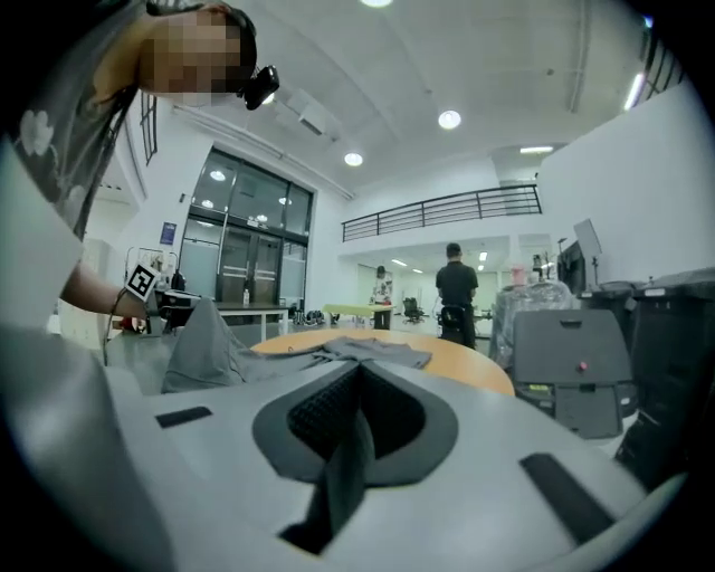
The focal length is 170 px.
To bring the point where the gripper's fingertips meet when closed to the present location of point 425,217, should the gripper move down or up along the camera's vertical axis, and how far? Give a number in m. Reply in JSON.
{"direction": "up", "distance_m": 1.815}

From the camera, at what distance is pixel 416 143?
4200 millimetres

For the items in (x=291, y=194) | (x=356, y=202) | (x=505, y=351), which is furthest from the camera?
(x=356, y=202)

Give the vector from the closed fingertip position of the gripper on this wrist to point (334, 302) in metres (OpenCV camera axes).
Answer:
(-0.917, 0.770, 5.890)

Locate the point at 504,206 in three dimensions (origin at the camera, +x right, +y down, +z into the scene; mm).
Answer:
(3536, -1800, 3194)

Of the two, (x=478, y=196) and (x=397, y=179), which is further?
(x=397, y=179)

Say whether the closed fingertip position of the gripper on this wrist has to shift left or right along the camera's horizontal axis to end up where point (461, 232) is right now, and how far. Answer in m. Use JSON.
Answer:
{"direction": "right", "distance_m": 2.508}

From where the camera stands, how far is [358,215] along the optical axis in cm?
610.3

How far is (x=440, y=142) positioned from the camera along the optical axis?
154.24 inches

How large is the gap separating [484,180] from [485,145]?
1198 mm

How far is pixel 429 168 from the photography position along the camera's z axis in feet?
14.982

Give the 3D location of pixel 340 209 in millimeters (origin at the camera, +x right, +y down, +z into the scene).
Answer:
(-797, -2782, 6389)

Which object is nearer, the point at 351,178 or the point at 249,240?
the point at 249,240

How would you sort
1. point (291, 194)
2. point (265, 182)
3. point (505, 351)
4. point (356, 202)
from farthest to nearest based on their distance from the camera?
point (356, 202), point (291, 194), point (265, 182), point (505, 351)

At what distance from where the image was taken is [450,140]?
3751 mm

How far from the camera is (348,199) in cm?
643.7

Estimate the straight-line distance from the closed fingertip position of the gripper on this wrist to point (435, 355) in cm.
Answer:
76.0

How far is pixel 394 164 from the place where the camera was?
481.2 centimetres

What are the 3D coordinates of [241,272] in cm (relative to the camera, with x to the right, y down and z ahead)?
(-308.5, -19.2, 387.0)

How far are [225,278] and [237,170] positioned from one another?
121.13 inches

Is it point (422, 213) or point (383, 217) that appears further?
point (383, 217)

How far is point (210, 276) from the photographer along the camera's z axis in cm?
324.2

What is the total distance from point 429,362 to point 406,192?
5.486 metres

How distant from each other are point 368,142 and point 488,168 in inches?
143.03

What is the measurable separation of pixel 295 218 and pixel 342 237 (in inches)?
75.83

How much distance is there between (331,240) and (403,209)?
9.007 ft

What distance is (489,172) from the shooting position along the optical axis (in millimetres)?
3456
